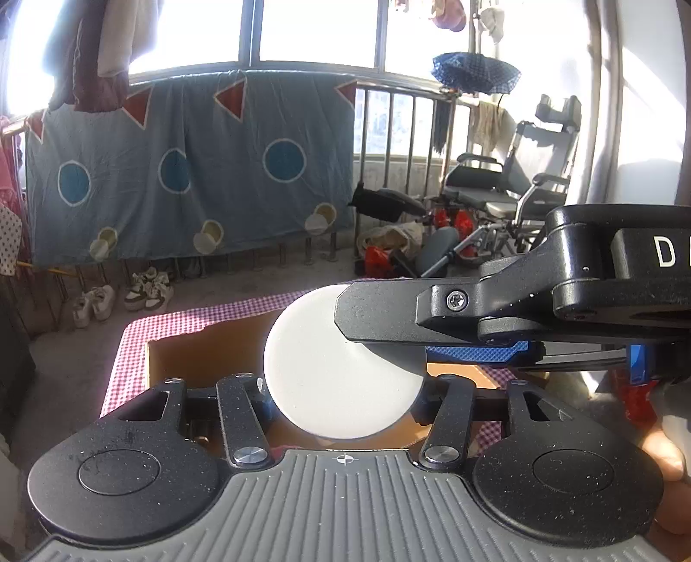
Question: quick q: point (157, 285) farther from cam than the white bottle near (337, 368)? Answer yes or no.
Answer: yes

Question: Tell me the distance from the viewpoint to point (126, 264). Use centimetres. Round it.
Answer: approx. 131 centimetres

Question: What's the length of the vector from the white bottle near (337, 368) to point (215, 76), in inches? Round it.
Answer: approx. 57 inches

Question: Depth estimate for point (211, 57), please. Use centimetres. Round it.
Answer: approx. 121 centimetres

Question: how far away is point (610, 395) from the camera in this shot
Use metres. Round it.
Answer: approx. 0.86 metres

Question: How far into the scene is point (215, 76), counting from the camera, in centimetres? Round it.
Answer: approx. 109 centimetres

